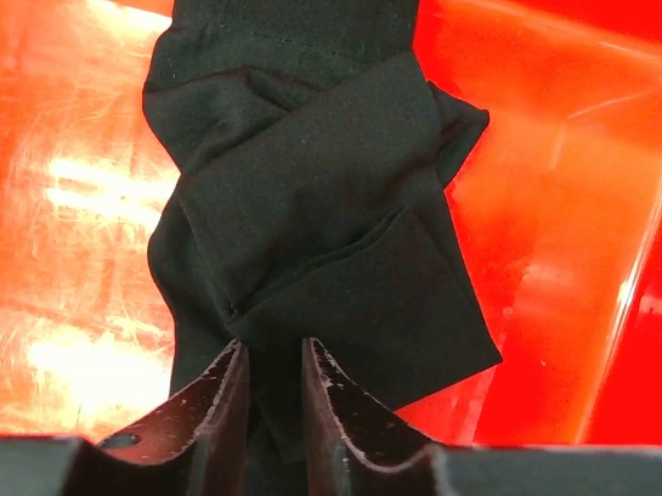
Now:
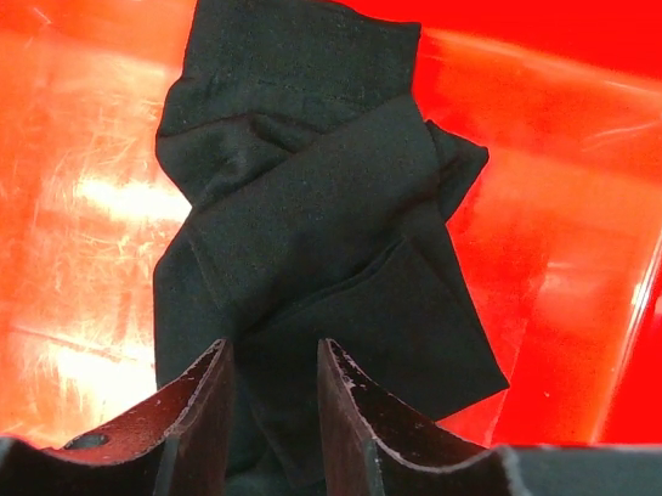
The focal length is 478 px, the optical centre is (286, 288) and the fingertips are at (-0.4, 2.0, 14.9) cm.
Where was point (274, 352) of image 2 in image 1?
[269, 322]
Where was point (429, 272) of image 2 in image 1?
[428, 242]
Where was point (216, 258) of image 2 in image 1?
[210, 221]
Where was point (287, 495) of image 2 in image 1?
[279, 472]
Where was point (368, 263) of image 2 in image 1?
[368, 230]
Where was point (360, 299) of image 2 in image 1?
[358, 269]
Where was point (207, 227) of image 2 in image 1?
[200, 189]
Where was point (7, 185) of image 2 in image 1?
out of view
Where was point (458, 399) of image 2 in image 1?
[453, 373]
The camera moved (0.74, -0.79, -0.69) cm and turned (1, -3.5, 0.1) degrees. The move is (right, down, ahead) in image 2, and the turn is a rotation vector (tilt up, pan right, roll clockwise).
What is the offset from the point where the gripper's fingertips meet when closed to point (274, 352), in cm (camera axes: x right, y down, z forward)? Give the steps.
Match in image 1: (269, 322)
Lens distortion: small
Corrected for the turn = (269, 322) rotated by (-1, 3.5, -0.1) degrees = (298, 330)
Parallax in x = 298 - 274 = 24 px
Pixels from centre = 298 - 286 = 12 px
Depth = (focal length × move right - pixels from centre × move ahead) / parallax = (478 × 0.74 - 12 × (-0.69)) / 24 = (353.72 - (-8.28)) / 24 = 362 / 24 = 15.1 cm
Right of the camera = (x - centre x) × depth / focal length = (274 - 286) × 15.1 / 478 = -0.4 cm
Down from the camera = (y - centre y) × depth / focal length = (352 - 288) × 15.1 / 478 = 2.0 cm
From the fingertips = (right, down, depth) - fingertips = (-0.4, 2.0, 15.1) - (-0.4, 2.0, 14.9) = (0.0, 0.0, 0.2) cm
Between the fingers? yes
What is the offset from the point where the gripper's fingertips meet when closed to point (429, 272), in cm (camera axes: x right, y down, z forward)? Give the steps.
Match in image 1: (428, 242)
Lens distortion: small
Corrected for the turn = (428, 242) rotated by (-1, 3.5, -0.1) degrees = (460, 249)
Parallax in x = 460 - 429 = 31 px
Pixels from centre = 460 - 286 = 174 px
Depth = (focal length × move right - pixels from centre × move ahead) / parallax = (478 × 0.74 - 174 × (-0.69)) / 31 = (353.72 - (-120.06)) / 31 = 473.78 / 31 = 15.3 cm
Right of the camera = (x - centre x) × depth / focal length = (429 - 286) × 15.3 / 478 = 4.6 cm
Down from the camera = (y - centre y) × depth / focal length = (272 - 288) × 15.3 / 478 = -0.5 cm
From the fingertips = (right, down, depth) - fingertips = (4.6, -0.5, 15.3) - (-0.4, 2.0, 14.9) = (5.0, -2.5, 0.4) cm
Between the fingers? no
